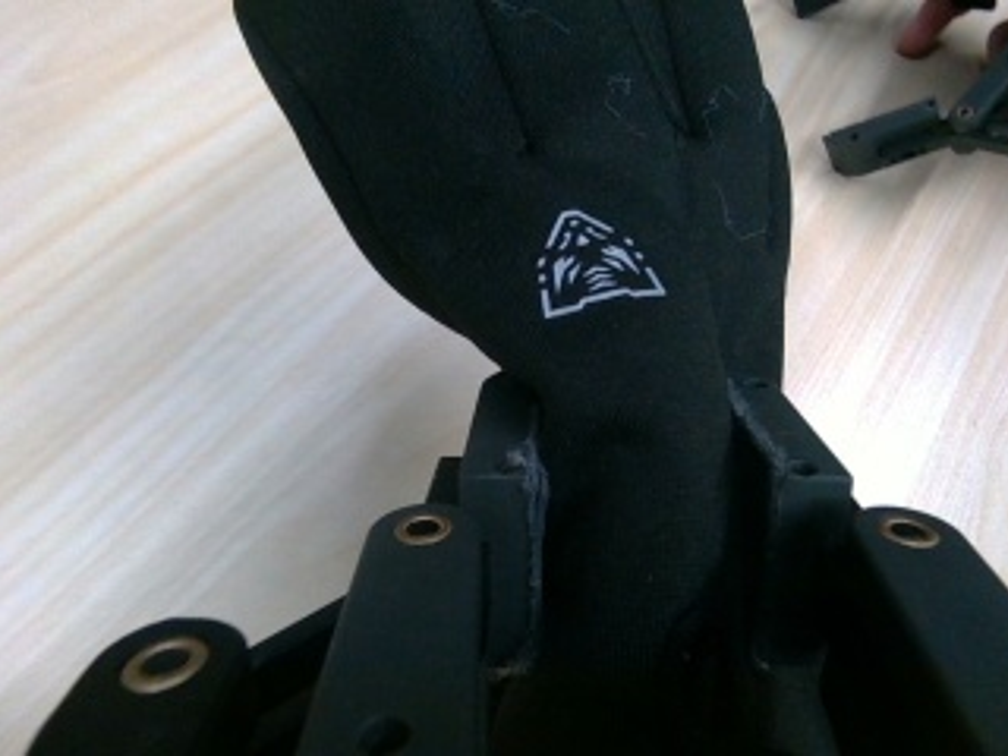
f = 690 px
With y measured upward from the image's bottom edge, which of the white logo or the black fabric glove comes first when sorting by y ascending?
The white logo.
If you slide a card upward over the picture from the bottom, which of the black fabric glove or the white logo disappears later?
The black fabric glove.
